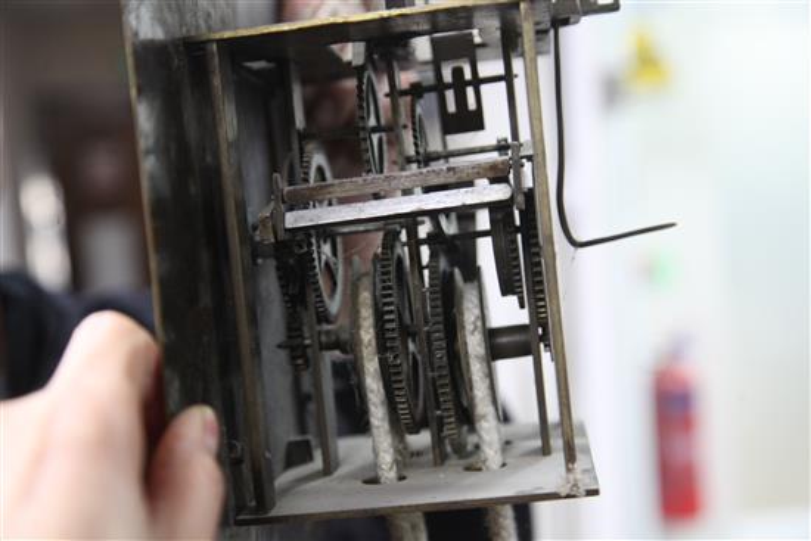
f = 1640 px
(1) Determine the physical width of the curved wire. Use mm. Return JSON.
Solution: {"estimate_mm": 38}
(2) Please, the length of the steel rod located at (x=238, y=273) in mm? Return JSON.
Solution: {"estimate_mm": 131}
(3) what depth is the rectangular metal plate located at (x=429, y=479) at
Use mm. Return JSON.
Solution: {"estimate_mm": 472}
